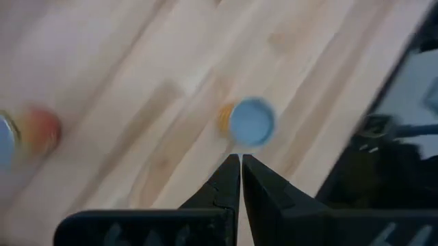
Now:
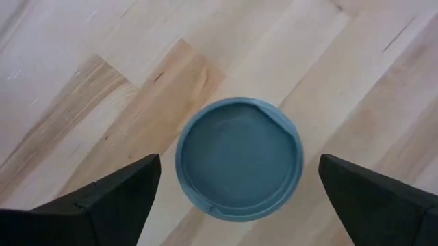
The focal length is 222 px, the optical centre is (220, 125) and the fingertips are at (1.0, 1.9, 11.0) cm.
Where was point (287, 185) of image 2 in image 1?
[269, 132]
